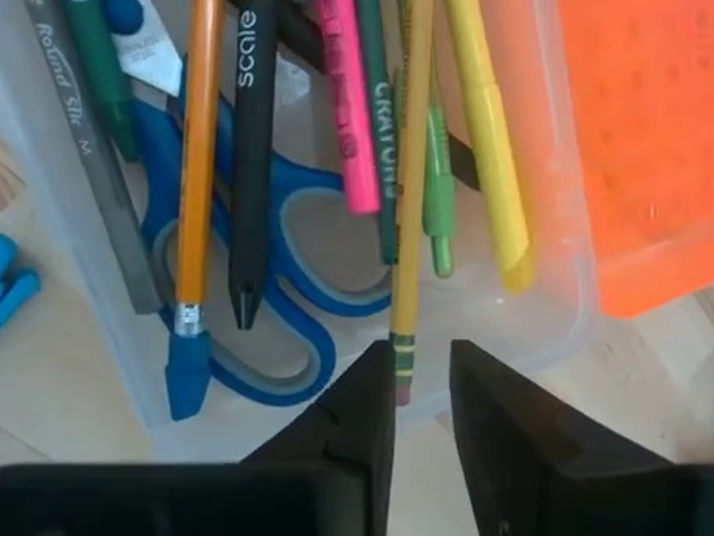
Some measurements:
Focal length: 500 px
**Question:** Can you tell how far the surface at (93, 93) is from the camera?
**Answer:** 126 millimetres

**Question:** From the surface at (152, 72), how far is the surface at (645, 276)?
**Answer:** 182 millimetres

**Question:** I need to know which of the surface at (242, 318) and the surface at (497, 465) is farther from the camera.
**Answer:** the surface at (242, 318)

**Question:** Note to self: check how much farther the surface at (645, 276) is from the camera than the surface at (216, 155).
**Answer:** 50 millimetres

